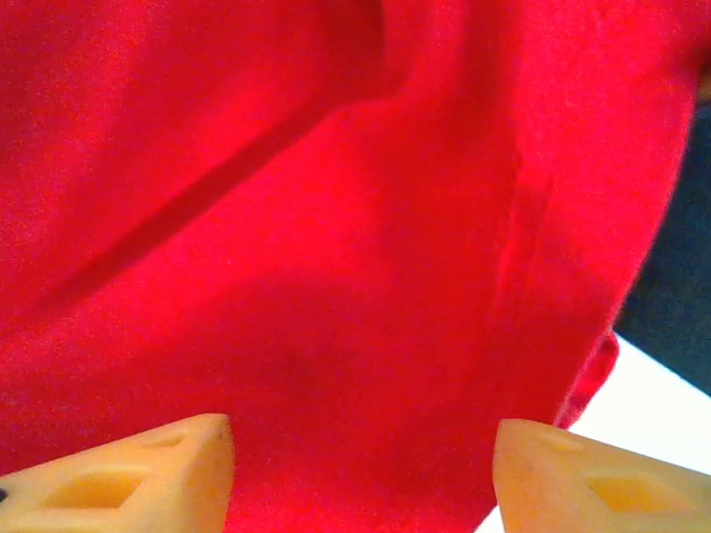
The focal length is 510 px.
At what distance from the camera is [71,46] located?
0.099m

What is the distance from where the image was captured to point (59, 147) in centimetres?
10.4

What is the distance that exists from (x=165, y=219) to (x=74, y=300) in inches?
1.03

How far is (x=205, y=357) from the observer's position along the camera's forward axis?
11.3 centimetres

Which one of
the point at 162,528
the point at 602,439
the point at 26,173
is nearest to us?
the point at 162,528

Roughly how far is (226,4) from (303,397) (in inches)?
3.36

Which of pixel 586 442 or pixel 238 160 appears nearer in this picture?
pixel 586 442

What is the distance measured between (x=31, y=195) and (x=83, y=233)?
0.040ft

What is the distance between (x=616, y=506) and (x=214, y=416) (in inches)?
2.58

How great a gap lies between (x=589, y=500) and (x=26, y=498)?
0.071m

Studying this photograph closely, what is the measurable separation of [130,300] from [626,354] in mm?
128

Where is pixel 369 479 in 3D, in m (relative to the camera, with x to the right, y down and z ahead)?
(0.003, 0.050, 0.119)

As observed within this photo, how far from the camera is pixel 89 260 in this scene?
0.109 m

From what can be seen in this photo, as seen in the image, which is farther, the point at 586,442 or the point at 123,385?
the point at 123,385

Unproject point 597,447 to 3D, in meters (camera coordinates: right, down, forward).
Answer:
(0.037, 0.028, 0.078)

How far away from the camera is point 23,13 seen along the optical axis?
0.096 m

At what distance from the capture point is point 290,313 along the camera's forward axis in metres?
0.114

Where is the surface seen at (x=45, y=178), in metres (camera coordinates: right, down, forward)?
(-0.064, -0.018, 0.104)

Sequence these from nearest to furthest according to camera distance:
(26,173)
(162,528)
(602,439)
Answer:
(162,528), (26,173), (602,439)

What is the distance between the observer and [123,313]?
0.109 metres

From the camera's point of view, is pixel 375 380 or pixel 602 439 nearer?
pixel 375 380

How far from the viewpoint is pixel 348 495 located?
0.119 metres

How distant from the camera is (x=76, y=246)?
0.108 metres
